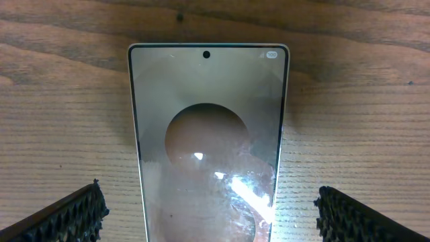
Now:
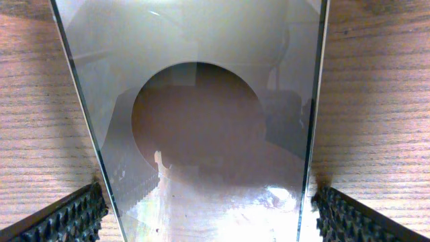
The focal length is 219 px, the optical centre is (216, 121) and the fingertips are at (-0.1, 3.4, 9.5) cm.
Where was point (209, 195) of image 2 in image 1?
[211, 190]
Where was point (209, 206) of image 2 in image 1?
[210, 198]
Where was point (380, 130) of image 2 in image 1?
[326, 152]
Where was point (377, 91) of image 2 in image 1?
[322, 127]
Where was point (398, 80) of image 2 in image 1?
[335, 121]
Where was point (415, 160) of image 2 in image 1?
[351, 175]
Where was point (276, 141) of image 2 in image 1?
[257, 155]
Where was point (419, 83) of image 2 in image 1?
[348, 123]
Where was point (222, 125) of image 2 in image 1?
[224, 142]
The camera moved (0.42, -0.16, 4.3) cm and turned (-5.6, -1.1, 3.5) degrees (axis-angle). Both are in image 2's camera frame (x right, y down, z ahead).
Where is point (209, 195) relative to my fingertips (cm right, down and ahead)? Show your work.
Match in image 1: (211, 190)
Lens distortion: small
With the camera's turn undone = (211, 190) rotated by (5.6, 1.1, -3.5) degrees = (219, 167)
Shift in y = 167 - 195 = -28 px
Pixels from centre = 167 - 121 = 46 px
Depth = (focal length * move down - pixels from centre * move ahead) / shift = (219 * (-0.16) - 46 * 4.3) / (-28) = (-35.04 - 197.8) / (-28) = -232.84 / (-28) = 8.3 cm
Right of the camera = (x - centre x) * depth / focal length = (209 - 216) * 8.3 / 219 = -0.3 cm
Down from the camera = (y - centre y) * depth / focal length = (195 - 121) * 8.3 / 219 = 2.8 cm
Offset = (right, down, depth) - fingertips = (-0.3, 2.8, 8.3) - (-0.1, 3.4, 9.5) = (-0.2, -0.6, -1.2) cm
Would closing now pinch that exact spot? maybe
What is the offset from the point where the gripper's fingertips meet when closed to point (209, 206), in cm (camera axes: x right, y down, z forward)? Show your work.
Match in image 1: (210, 198)
Lens distortion: small
With the camera's turn undone = (210, 198) rotated by (5.6, 1.1, -3.5) degrees = (218, 175)
Shift in y = 175 - 206 = -31 px
Pixels from centre = 175 - 121 = 54 px
Depth = (focal length * move down - pixels from centre * move ahead) / shift = (219 * (-0.16) - 54 * 4.3) / (-31) = (-35.04 - 232.2) / (-31) = -267.24 / (-31) = 8.6 cm
Right of the camera = (x - centre x) * depth / focal length = (209 - 216) * 8.6 / 219 = -0.3 cm
Down from the camera = (y - centre y) * depth / focal length = (206 - 121) * 8.6 / 219 = 3.3 cm
Offset = (right, down, depth) - fingertips = (-0.3, 3.3, 8.6) - (-0.1, 3.4, 9.5) = (-0.2, -0.1, -0.9) cm
Would closing now pinch that exact spot? yes
